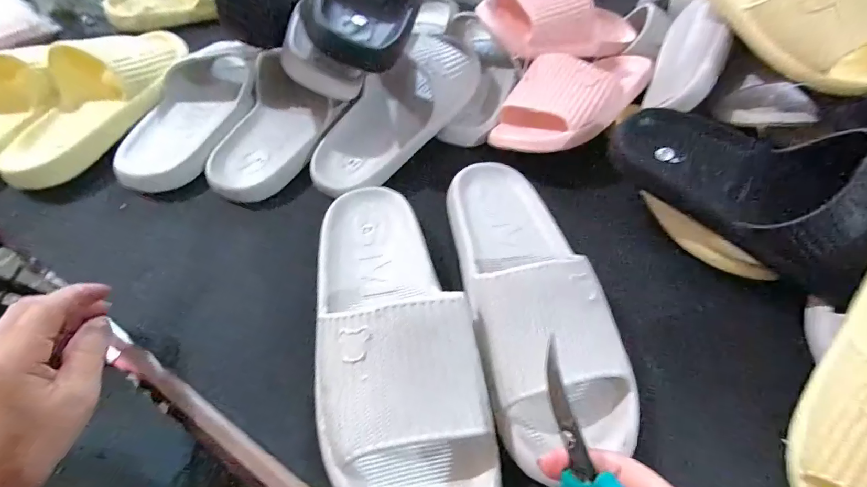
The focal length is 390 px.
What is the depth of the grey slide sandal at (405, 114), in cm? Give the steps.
Edges: (315, 187), (465, 45)
Physical size ~ 22.6 cm
Size in pixels = sqrt((465 - 315)**2 + (187 - 45)**2) = 207 px
Distance = focal length * physical size / size in pixels = 390 * 22.6 / 207 = 42.6 cm
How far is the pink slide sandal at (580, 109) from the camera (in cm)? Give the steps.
Edges: (487, 141), (652, 62)
Physical size ~ 21.7 cm
Size in pixels = sqrt((652 - 487)**2 + (141 - 62)**2) = 183 px
Distance = focal length * physical size / size in pixels = 390 * 21.7 / 183 = 46.2 cm
